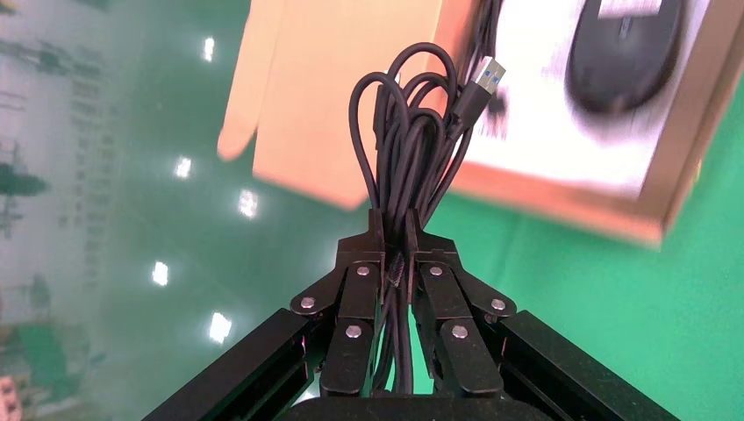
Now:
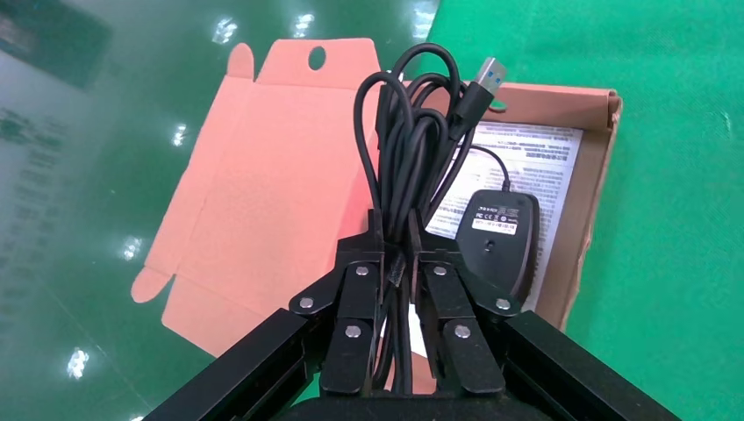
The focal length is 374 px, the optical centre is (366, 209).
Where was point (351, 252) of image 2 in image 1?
on the gripper
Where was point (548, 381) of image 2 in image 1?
on the gripper
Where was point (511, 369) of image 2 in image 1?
on the gripper
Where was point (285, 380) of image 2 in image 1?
on the gripper
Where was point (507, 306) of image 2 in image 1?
on the gripper
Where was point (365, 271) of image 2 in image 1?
on the gripper
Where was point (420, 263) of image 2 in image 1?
on the gripper
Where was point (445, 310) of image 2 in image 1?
on the gripper
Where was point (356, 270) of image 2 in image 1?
on the gripper
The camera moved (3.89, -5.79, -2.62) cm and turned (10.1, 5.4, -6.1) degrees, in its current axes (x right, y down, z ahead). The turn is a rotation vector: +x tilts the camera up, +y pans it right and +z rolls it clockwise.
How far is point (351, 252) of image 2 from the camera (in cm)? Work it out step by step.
In image 1: it moves with the camera, so can't triangulate
Depth ≈ 13.2 cm
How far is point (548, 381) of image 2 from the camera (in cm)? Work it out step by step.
In image 1: it moves with the camera, so can't triangulate
Depth ≈ 8.8 cm
